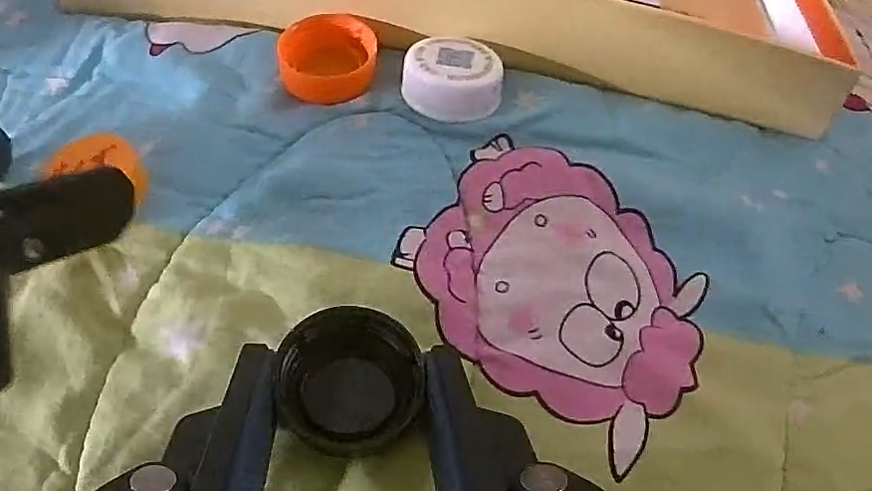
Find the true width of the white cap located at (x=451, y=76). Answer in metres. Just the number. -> 0.029
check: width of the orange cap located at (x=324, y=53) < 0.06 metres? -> Yes
